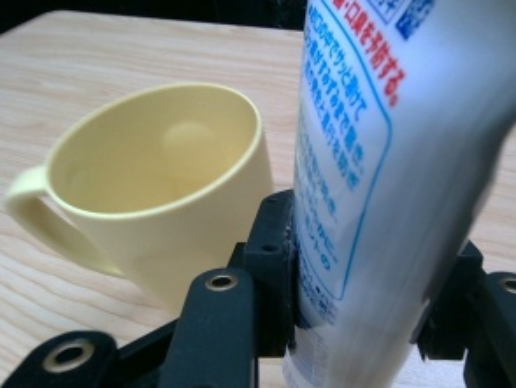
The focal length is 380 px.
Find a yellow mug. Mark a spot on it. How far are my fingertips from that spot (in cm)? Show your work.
Where the fingertips would meet: at (345, 232), depth ~ 11.2 cm
Yellow mug: at (153, 176), depth ~ 20.1 cm
Forward = object depth - fingertip depth = 20.1 - 11.2 = 8.9 cm
Right of the fingertips ~ -9.4 cm
Down from the fingertips ~ -2.4 cm
Total distance = sqrt(forward**2 + right**2 + down**2) = sqrt(8.9**2 + (-9.4)**2 + (-2.4)**2) = 13.2 cm
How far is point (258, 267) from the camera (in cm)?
7.8
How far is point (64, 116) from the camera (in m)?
0.37
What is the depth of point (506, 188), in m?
0.26
